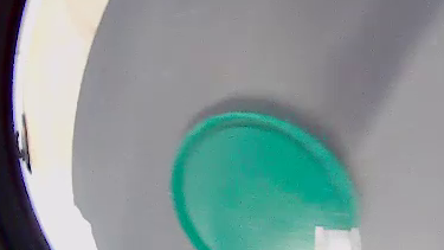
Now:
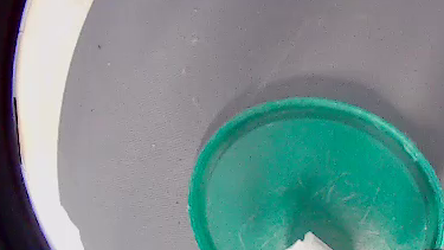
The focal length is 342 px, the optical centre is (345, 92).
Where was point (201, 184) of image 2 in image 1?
[179, 181]
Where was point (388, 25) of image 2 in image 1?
[306, 47]
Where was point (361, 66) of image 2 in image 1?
[285, 83]
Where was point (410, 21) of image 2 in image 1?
[323, 42]
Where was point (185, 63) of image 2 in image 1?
[162, 89]
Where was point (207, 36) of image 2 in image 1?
[176, 67]
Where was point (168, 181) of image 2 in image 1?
[158, 181]
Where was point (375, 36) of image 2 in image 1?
[295, 57]
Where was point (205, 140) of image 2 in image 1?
[180, 147]
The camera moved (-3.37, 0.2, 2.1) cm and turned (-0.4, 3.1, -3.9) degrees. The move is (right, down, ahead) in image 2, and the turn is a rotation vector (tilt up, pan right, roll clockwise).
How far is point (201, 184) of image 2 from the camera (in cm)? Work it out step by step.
Same point in image 1: (179, 181)
Lens distortion: too large to triangulate
Estimated depth ≈ 10.0 cm
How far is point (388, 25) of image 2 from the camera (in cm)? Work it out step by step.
Same point in image 1: (306, 47)
Lens distortion: small
Without the rotation = (306, 47) rotated by (0.4, -3.1, 3.9) degrees = (290, 41)
Parallax in x = 290 − 388 = -98 px
Pixels from centre = 290 − 345 = -55 px
Depth = (focal length × move right − pixels from centre × move ahead) / parallax = (342 × (-3.37) − (-55) × 2.1) / (-98) = (-1152.54 − (-115.5)) / (-98) = -1037.04 / (-98) = 10.6 cm
